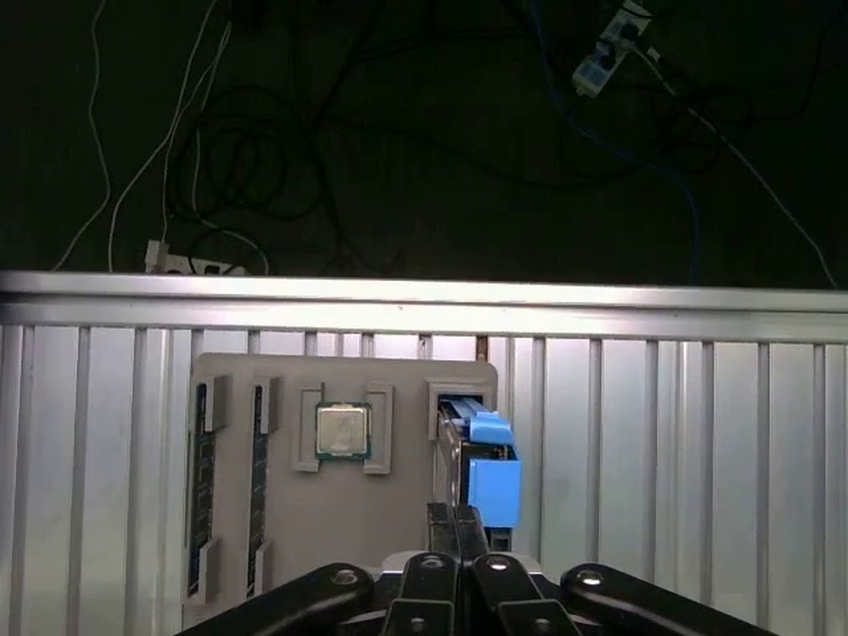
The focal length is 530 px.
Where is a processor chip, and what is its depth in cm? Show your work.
Position in the image: (342, 424)
Edges: (343, 403), (343, 457)
Span in pixels = 457 - 403 = 54 px
Physical span ≈ 3.6 cm
Distance = focal length · physical span / span in pixels = 530 · 3.6 / 54 = 35.3 cm
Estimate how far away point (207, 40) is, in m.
1.24
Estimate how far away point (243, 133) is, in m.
1.23
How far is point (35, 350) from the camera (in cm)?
36.4
